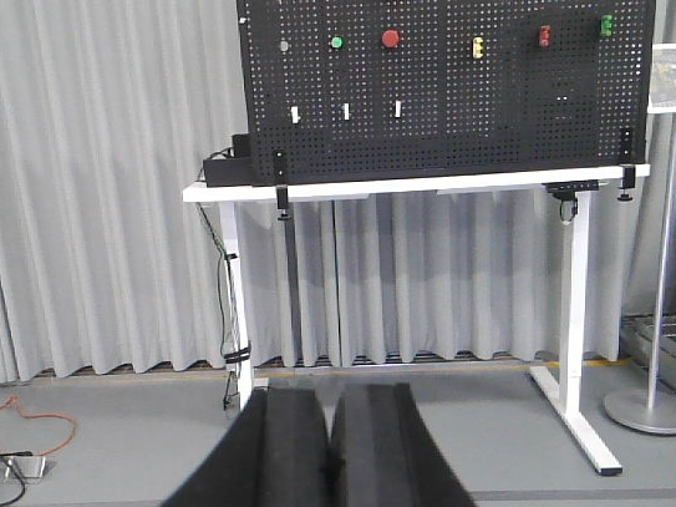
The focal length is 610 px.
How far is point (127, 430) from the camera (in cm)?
205.8
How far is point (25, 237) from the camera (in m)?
2.35
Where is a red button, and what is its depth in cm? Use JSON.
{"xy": [390, 39], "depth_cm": 144.6}
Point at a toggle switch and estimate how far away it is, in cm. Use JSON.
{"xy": [543, 36], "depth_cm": 144.5}
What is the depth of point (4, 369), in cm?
245.2
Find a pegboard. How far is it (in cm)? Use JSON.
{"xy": [441, 112], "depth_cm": 151.1}
